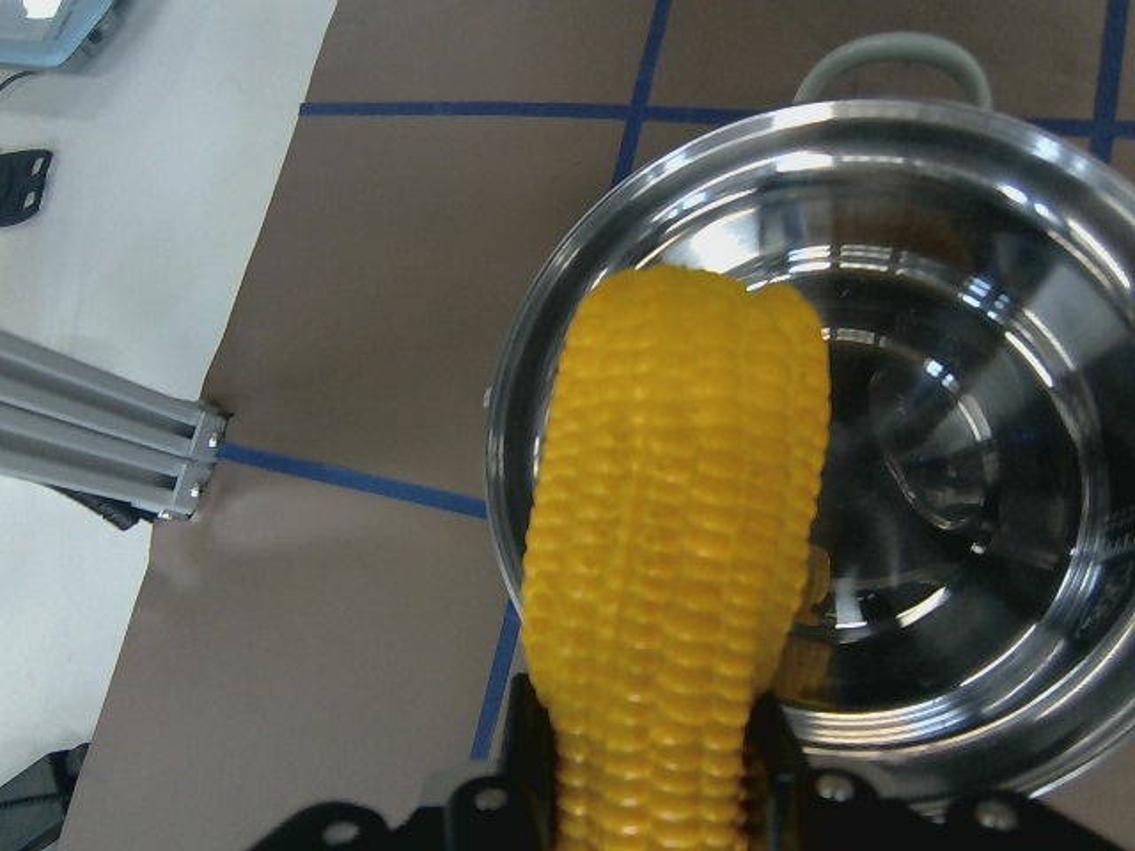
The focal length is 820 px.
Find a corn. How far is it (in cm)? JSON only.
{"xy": [683, 447], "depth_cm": 13.3}
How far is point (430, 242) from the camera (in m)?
0.50
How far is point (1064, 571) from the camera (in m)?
0.30
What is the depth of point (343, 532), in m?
0.47
